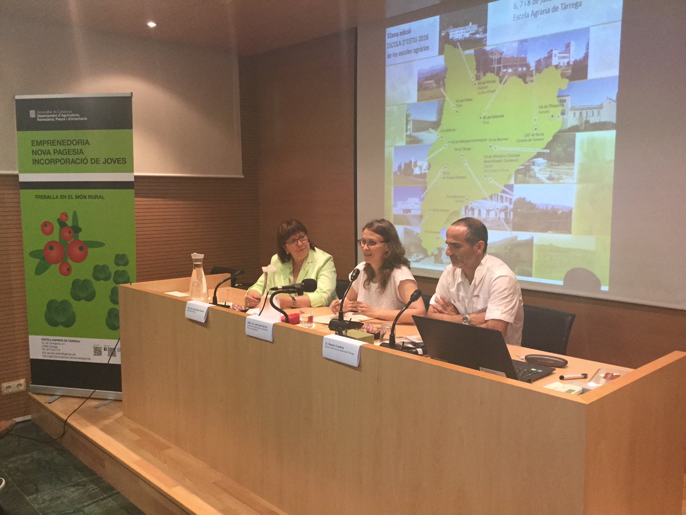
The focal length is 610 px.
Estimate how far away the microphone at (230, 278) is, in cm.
359.8
